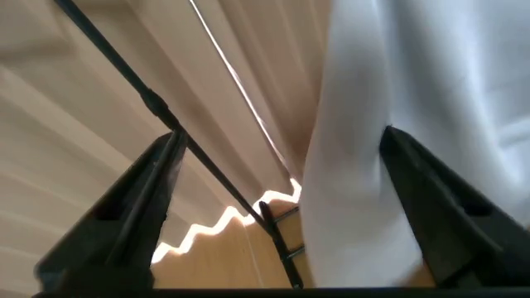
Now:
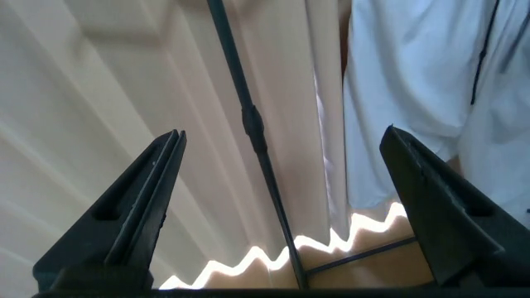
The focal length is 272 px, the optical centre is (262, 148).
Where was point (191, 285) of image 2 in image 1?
[178, 247]
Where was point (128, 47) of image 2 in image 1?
[39, 54]
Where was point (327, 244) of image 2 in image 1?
[291, 194]
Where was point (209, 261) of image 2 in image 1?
[191, 226]
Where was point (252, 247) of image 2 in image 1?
[227, 208]
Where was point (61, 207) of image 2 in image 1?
[37, 202]
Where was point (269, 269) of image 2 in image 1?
[244, 224]
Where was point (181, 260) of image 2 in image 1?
[164, 229]
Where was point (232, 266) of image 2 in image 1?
[211, 227]
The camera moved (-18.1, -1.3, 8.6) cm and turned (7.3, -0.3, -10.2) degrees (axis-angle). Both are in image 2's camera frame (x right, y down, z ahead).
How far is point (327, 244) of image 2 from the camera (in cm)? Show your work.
Match in image 1: (291, 194)
Lens distortion: small
Corrected for the turn = (291, 194) rotated by (-7.3, 0.3, 10.2) degrees = (281, 235)
Disparity in x = 281 - 327 = -46 px
Pixels from centre = 281 - 262 = 19 px
Depth = (focal length × move right - pixels from centre × move ahead) / disparity = (272 × (-18.1) - 19 × 8.6) / (-46) = (-4923.2 - 163.4) / (-46) = -5086.6 / (-46) = 110.6 cm
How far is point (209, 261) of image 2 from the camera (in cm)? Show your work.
Match in image 1: (191, 226)
Lens distortion: small
Corrected for the turn = (191, 226) rotated by (-7.3, 0.3, 10.2) degrees = (173, 250)
Disparity in x = 173 - 209 = -36 px
Pixels from centre = 173 - 262 = -89 px
Depth = (focal length × move right - pixels from centre × move ahead) / disparity = (272 × (-18.1) - (-89) × 8.6) / (-36) = (-4923.2 - (-765.4)) / (-36) = -4157.8 / (-36) = 115.5 cm
